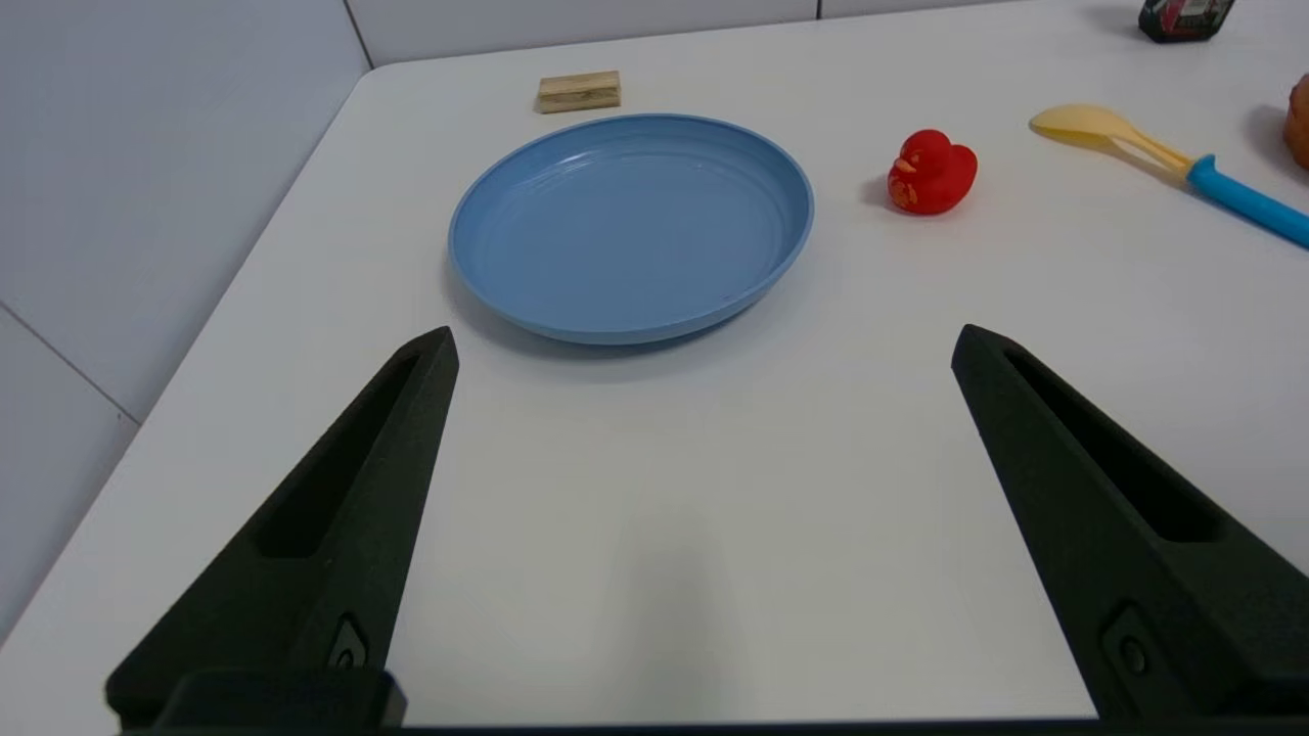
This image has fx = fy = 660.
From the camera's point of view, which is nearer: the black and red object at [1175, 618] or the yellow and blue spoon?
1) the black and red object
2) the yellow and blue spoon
1)
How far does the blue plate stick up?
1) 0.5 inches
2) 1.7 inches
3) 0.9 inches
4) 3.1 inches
3)
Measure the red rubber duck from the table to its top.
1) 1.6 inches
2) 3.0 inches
1)
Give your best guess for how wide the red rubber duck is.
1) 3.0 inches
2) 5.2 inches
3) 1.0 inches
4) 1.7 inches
4)
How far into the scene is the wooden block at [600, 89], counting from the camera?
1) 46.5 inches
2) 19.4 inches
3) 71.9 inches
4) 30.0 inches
2)
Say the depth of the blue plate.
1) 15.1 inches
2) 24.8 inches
1)
